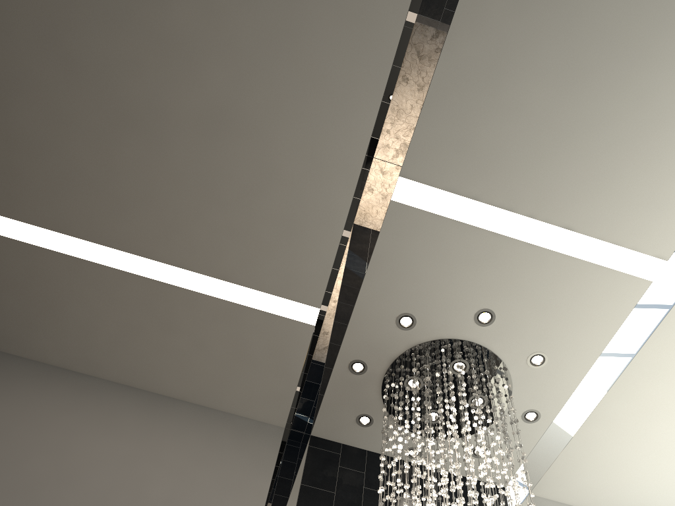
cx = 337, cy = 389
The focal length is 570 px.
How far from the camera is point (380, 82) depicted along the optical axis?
13.4 feet

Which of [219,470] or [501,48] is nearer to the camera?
[501,48]

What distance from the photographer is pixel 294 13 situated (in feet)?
12.7

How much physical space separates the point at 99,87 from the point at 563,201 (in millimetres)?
3675

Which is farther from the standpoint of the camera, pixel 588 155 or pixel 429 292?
pixel 429 292

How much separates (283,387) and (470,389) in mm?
1931

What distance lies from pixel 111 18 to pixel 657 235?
14.5 feet

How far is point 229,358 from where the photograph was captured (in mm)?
5801

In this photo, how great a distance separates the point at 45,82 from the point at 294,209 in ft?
6.82

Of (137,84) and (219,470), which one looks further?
(219,470)

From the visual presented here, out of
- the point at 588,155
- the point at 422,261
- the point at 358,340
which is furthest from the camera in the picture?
the point at 358,340

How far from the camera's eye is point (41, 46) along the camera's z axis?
417 cm

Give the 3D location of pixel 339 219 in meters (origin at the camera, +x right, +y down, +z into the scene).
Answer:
(0.02, -1.42, 4.76)

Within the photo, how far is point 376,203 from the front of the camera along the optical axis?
15.2ft

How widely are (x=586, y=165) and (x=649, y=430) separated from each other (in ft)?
9.61

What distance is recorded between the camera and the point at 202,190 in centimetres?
472

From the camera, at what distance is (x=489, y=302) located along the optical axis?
510 centimetres

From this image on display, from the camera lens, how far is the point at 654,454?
19.8 feet

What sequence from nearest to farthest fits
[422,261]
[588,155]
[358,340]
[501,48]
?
1. [501,48]
2. [588,155]
3. [422,261]
4. [358,340]

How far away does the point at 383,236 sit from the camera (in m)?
4.81

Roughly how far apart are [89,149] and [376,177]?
2333 millimetres

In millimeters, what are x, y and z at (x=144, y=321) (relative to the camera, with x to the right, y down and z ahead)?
(-1908, -670, 5625)

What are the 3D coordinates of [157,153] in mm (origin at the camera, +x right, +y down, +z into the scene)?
(-1450, -1896, 4570)
